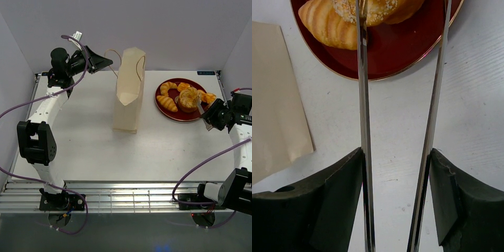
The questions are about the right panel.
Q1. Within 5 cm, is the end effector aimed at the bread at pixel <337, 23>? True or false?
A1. False

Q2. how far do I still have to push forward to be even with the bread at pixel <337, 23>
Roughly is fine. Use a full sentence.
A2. The gripper's remaining advance to be level with the bread at pixel <337, 23> is 22 cm.

